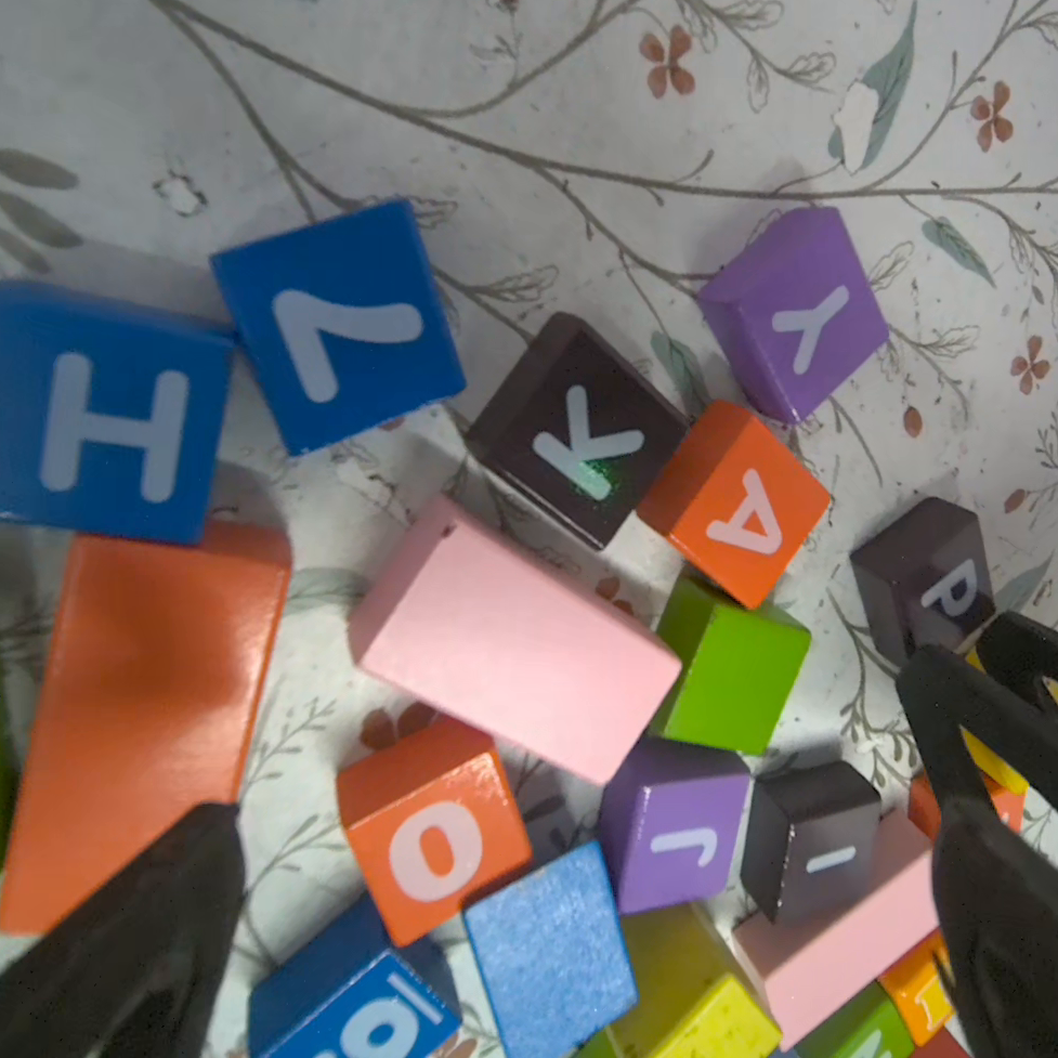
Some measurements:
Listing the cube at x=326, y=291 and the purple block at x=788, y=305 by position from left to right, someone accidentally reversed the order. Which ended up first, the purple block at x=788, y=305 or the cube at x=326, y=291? the purple block
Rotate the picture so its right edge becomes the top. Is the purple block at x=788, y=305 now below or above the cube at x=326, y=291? above
